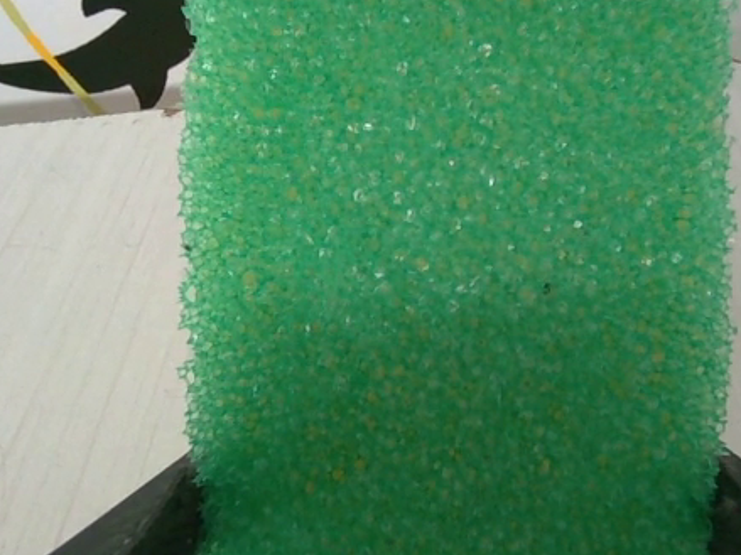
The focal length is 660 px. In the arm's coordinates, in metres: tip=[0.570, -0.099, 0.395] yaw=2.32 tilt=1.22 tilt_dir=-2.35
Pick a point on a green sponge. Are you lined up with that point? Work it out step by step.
Green sponge: at (456, 147)
Going straight down, the gripper lands at: (456, 466)
Error right in the picture ~ 0.005 m
Error up in the picture ~ 0.020 m
Picture right, in the arm's axes = (cos(yaw), sin(yaw)) = (cos(2.32), sin(2.32)) = (-0.681, 0.732)
Picture up, in the arm's axes = (-sin(yaw), cos(yaw)) = (-0.732, -0.681)
Move = error right * picture right + error up * picture up = 0.005 * (-0.681, 0.732) + 0.020 * (-0.732, -0.681) = (-0.018, -0.010) m
Goal = tip + move = (0.570, -0.099) + (-0.018, -0.010) = (0.552, -0.109) m
Distance to move = sqrt((-0.018)**2 + (-0.010)**2) = 0.021 m
Lined up (within 0.02 m)? 0.021 >= 0.02, so no
